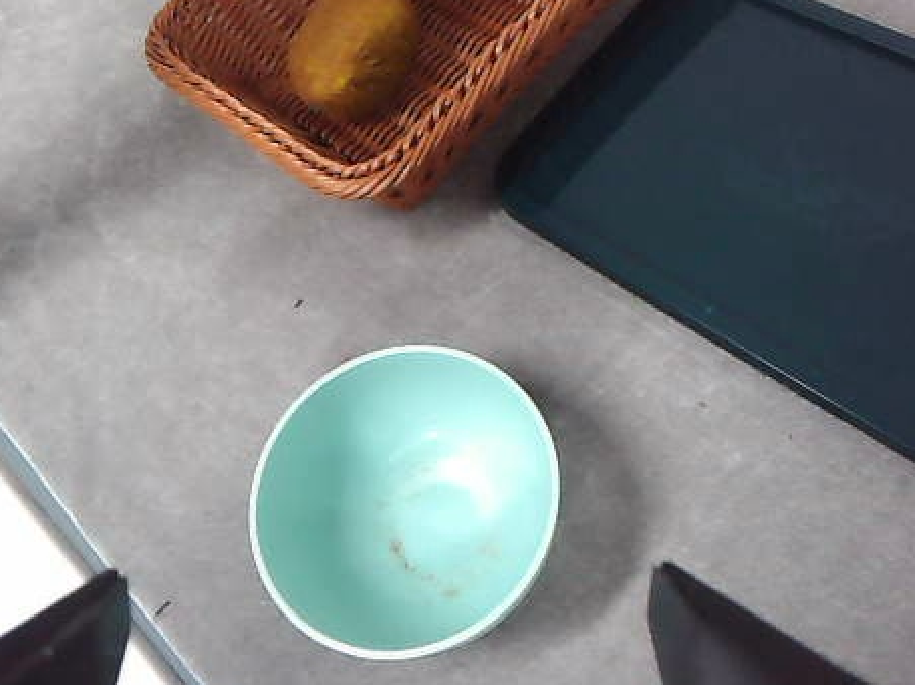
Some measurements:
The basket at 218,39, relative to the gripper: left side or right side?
left

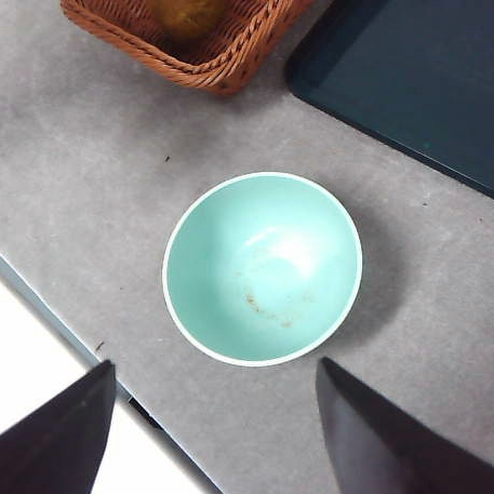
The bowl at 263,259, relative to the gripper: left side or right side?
right

